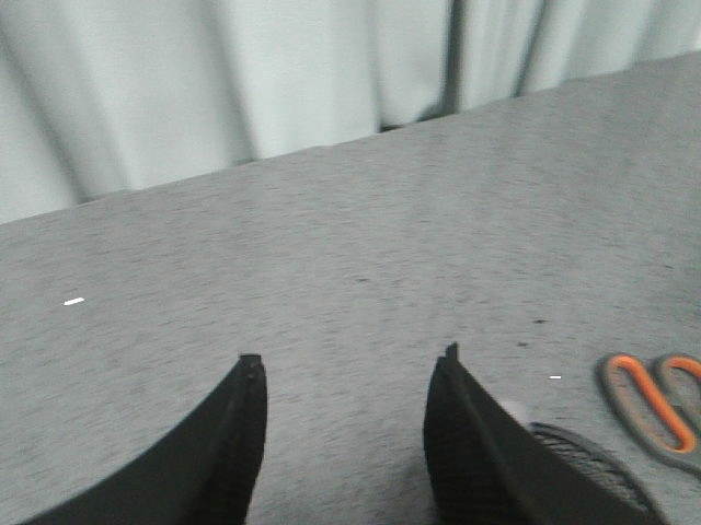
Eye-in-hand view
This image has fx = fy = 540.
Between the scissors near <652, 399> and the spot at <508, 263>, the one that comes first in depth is the scissors near <652, 399>.
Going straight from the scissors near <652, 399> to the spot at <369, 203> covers 24.7 centimetres.
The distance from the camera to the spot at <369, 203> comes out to 46.1 centimetres.
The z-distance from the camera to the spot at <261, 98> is 45.7 centimetres.
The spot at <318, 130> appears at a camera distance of 49.9 centimetres.
